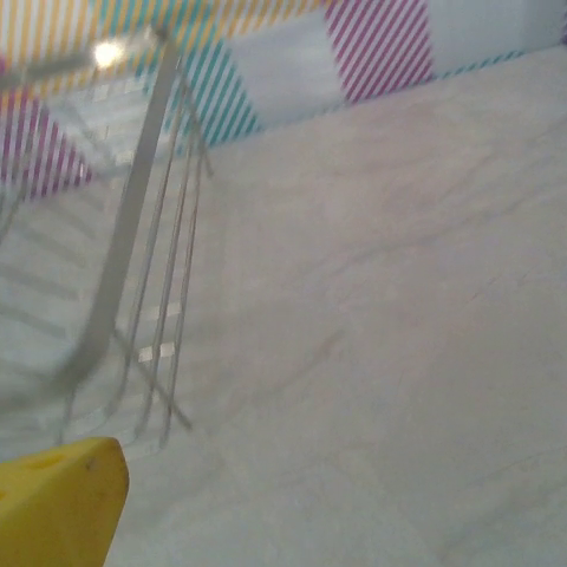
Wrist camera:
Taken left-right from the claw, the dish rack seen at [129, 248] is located 3.9 in left.
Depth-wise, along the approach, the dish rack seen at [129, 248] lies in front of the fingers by 4.9 in.
